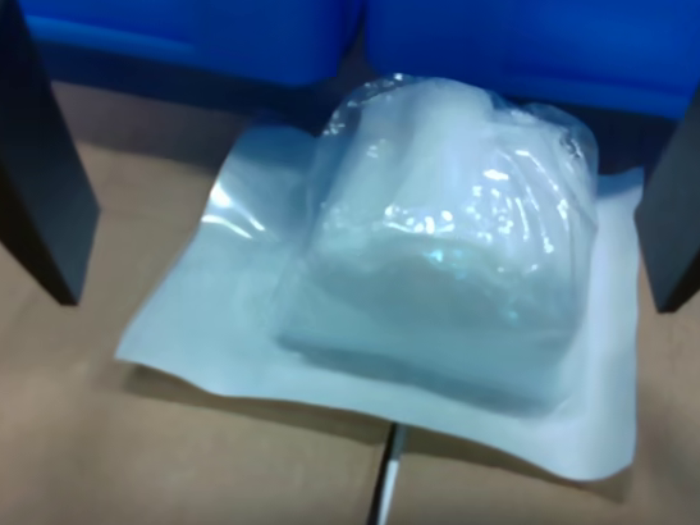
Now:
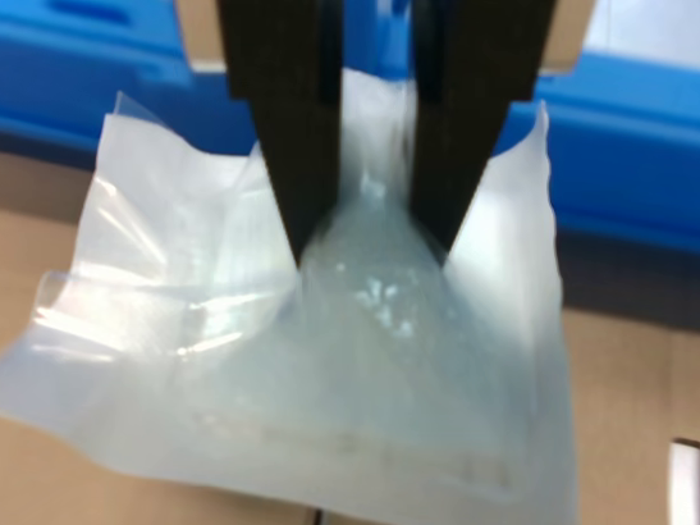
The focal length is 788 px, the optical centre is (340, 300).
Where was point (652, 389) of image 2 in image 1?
out of view
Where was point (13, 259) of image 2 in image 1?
out of view
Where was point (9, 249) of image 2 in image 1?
out of view
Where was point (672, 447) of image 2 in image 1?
out of view
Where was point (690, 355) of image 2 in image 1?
out of view
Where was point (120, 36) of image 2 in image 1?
out of view
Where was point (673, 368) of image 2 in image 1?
out of view
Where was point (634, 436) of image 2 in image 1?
out of view
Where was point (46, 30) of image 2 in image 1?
out of view
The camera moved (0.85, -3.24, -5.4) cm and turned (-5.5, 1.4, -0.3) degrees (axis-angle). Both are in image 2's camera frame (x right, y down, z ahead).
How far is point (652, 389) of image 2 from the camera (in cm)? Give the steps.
In image 1: out of view, so can't triangulate
Depth by eye ≈ 20.5 cm
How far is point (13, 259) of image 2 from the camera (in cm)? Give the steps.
In image 1: out of view, so can't triangulate
Depth by eye ≈ 22.1 cm
